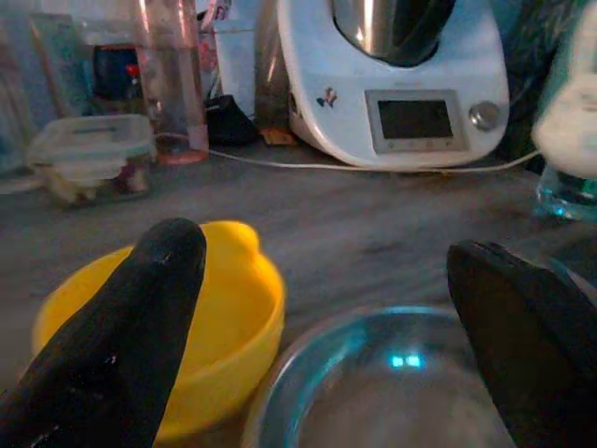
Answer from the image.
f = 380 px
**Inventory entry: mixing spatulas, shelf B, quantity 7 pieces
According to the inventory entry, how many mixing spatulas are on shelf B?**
7 pieces

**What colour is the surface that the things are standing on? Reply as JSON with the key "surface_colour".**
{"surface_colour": "grey"}

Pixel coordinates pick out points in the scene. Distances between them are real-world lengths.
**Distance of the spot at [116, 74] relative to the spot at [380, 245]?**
16.8 inches

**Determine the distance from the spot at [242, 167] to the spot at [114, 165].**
5.7 inches

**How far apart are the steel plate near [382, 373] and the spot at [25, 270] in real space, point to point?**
10.1 inches

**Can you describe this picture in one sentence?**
Between two dark gripper fingers, a yellow bowl and a shiny metal dish sit on a grey surface, with a white kitchen appliance, a clear lidded container and other items behind them.

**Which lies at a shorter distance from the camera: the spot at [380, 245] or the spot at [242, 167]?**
the spot at [380, 245]

